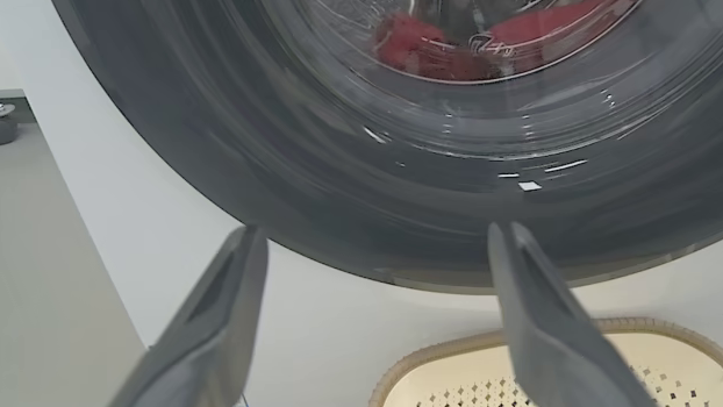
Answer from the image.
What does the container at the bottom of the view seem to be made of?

Plastic

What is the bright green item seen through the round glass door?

The item seen through the glass is red, not bright green.

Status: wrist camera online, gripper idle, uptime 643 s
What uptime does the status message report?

643 s

Has the basket at (x=670, y=328) got more than 1000mm of space between it and the camera? Format: JSON

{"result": false}

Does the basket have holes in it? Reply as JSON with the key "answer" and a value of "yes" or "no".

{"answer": "yes"}

